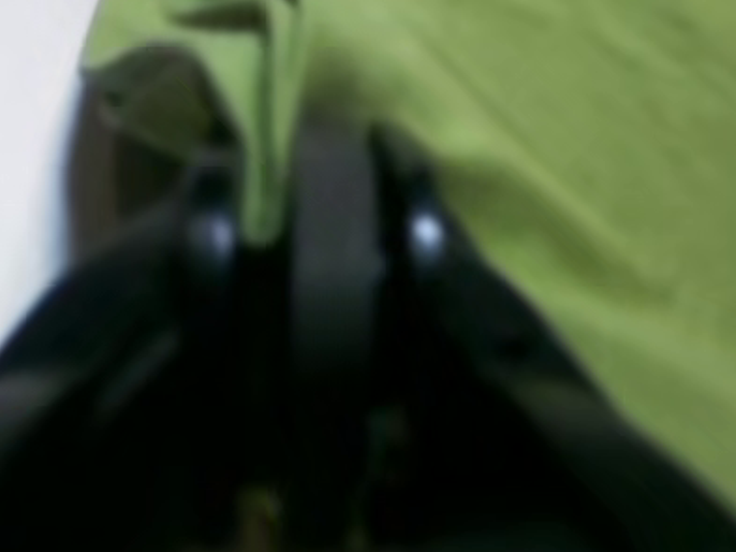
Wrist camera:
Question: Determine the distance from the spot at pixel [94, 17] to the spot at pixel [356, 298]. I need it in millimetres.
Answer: They're about 125 mm apart.

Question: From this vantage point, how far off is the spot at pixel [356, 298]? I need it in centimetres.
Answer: The depth is 9.8 cm.

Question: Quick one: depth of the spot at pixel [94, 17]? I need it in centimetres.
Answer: About 19.8 cm.

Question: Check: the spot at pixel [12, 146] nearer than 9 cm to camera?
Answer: No.

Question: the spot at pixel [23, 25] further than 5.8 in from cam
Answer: Yes.

